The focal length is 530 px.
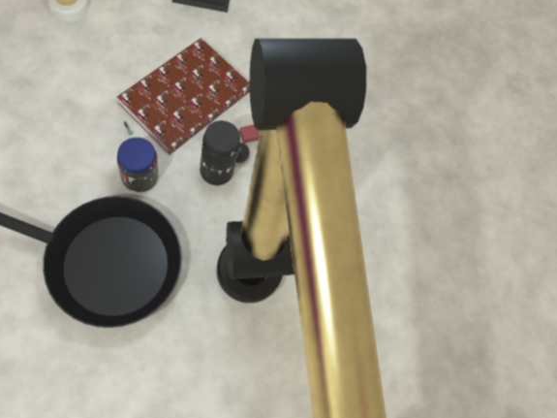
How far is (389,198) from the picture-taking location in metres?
1.119

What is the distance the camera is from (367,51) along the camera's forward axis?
1247 millimetres

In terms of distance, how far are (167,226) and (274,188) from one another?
0.375 meters

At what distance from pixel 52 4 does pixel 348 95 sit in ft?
2.828

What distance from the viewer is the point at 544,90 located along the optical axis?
1299mm

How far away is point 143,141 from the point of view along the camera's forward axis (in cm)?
95.1

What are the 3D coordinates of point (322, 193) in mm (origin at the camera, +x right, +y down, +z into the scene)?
(42, -15, 514)

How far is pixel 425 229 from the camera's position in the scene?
1.108 meters

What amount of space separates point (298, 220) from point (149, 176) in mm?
522

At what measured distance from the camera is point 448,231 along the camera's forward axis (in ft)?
3.660

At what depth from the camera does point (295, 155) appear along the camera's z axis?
0.523 metres

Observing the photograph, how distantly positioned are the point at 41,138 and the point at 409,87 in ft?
2.662

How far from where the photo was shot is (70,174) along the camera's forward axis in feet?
3.320

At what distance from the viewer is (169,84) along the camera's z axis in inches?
43.08

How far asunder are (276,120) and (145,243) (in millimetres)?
543

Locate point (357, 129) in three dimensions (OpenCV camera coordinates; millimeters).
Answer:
(174, -174, 1166)

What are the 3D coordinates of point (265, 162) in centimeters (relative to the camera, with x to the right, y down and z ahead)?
(-1.5, -5.6, 63.1)

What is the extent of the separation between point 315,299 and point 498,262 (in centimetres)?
72.6
